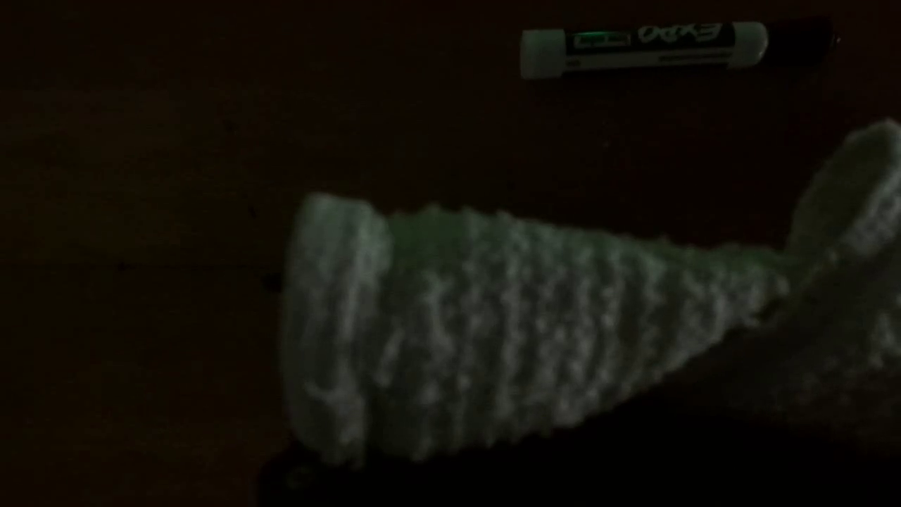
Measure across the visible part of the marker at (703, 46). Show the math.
Actual size: about 12.2 cm
Edges: (520, 55), (837, 40)
Size in the image = sqrt((837 - 520)^2 + (55 - 40)^2) = 317 px
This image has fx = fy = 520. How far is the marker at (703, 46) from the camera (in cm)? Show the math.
Depth = focal length * actual size / size in the image = 520 * 12.2 / 317 = 20.0 cm
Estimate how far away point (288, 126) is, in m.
0.222
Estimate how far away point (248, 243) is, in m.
0.231
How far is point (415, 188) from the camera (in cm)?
22.4
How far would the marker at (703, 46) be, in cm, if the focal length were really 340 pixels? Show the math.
Depth = focal length * actual size / size in the image = 340 * 12.2 / 317 = 13.1 cm
